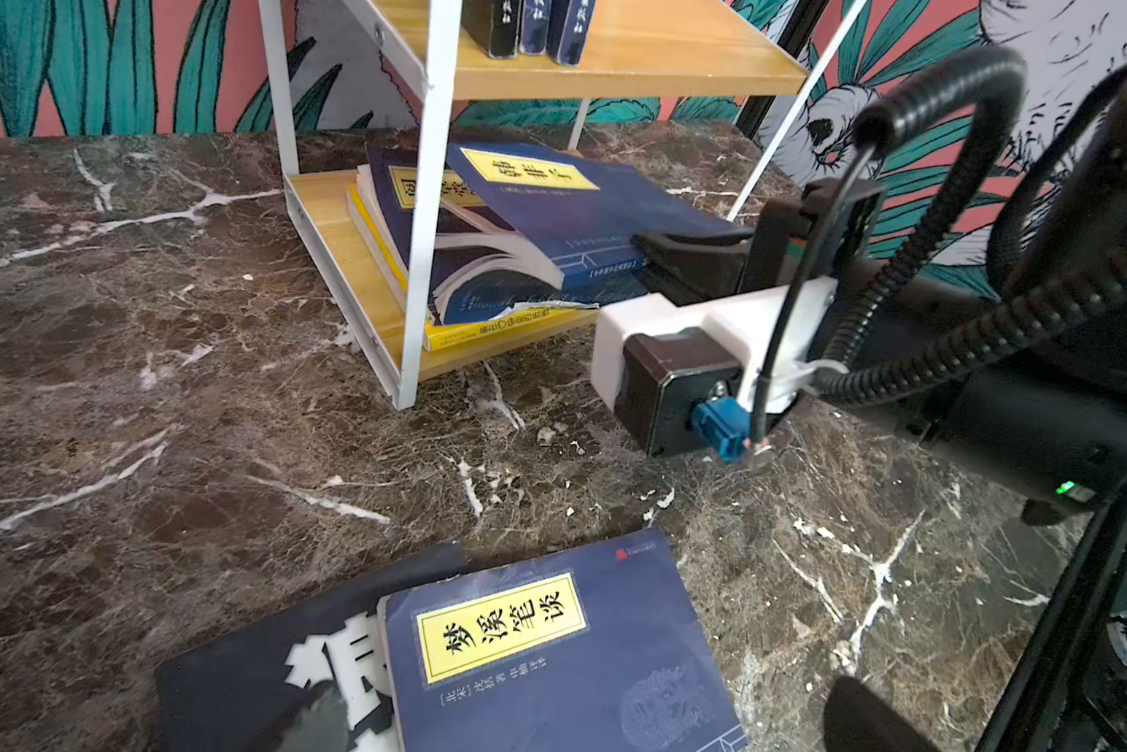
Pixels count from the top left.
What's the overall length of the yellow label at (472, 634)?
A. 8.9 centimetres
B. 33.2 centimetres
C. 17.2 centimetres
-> A. 8.9 centimetres
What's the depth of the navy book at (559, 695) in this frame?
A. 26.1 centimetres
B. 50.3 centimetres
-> A. 26.1 centimetres
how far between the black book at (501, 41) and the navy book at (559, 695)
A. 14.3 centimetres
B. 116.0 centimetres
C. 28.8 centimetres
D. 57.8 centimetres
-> C. 28.8 centimetres
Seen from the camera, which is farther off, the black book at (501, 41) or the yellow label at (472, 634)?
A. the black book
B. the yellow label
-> B. the yellow label
